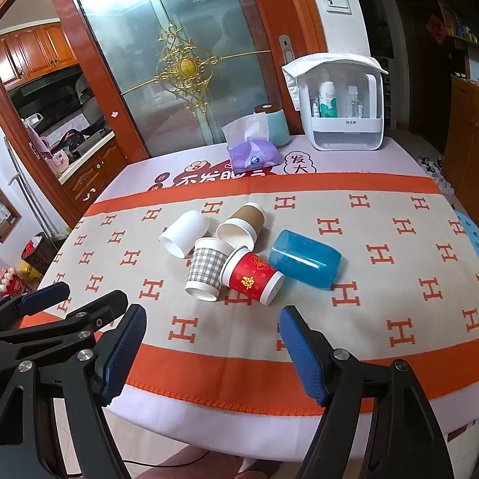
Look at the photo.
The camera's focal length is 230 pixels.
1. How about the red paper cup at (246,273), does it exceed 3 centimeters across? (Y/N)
Y
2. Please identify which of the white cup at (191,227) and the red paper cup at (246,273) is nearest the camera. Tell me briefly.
Going with the red paper cup.
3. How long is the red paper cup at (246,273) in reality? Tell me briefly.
I'd put the red paper cup at (246,273) at 8.7 centimeters.
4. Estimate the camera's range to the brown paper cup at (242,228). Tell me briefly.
The brown paper cup at (242,228) sits about 38.1 centimeters away.
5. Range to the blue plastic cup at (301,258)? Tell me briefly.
It's 32.1 centimeters away.
